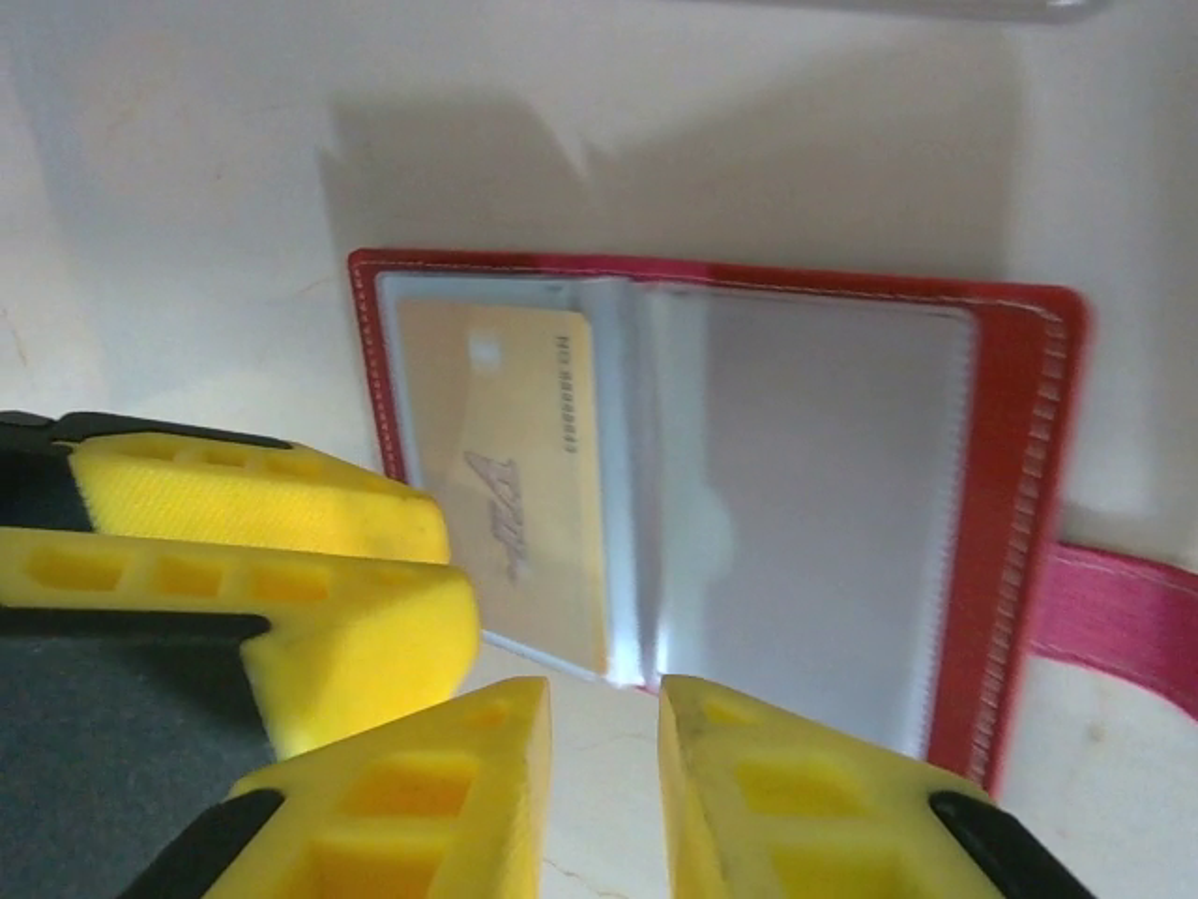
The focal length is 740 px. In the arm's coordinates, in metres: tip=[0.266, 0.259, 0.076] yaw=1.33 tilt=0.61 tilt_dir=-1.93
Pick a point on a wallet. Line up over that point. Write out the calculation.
Wallet: pixel (768, 482)
Spot straight below the gripper: (791, 521)
Offset right in the image ≈ -0.005 m
Offset up in the image ≈ 0.007 m
Image right, in the arm's axes = (cos(yaw), sin(yaw)) = (cos(1.33), sin(1.33)) = (0.238, 0.971)
Image up, in the arm's axes = (-sin(yaw), cos(yaw)) = (-0.971, 0.238)
Move = offset right * image right + offset up * image up = -0.005 * (0.238, 0.971) + 0.007 * (-0.971, 0.238) = (-0.008, -0.003) m
Goal = tip + move = (0.266, 0.259) + (-0.008, -0.003) = (0.258, 0.256) m
Length of the move = sqrt((-0.008)^2 + (-0.003)^2) = 0.009 m
Already lined up (within 0.02 m)? 0.009 < 0.02, so yes
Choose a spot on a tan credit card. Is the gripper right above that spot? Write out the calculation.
Tan credit card: pixel (496, 375)
Spot straight below the gripper: (791, 521)
Offset right in the image ≈ -0.063 m
Offset up in the image ≈ 0.021 m
Image right, in the arm's axes = (cos(yaw), sin(yaw)) = (cos(1.33), sin(1.33)) = (0.238, 0.971)
Image up, in the arm's axes = (-sin(yaw), cos(yaw)) = (-0.971, 0.238)
Move = offset right * image right + offset up * image up = -0.063 * (0.238, 0.971) + 0.021 * (-0.971, 0.238) = (-0.035, -0.056) m
Goal = tip + move = (0.266, 0.259) + (-0.035, -0.056) = (0.231, 0.203) m
Length of the move = sqrt((-0.035)^2 + (-0.056)^2) = 0.066 m
Lined up (within 0.02 m)? 0.066 >= 0.02, so no
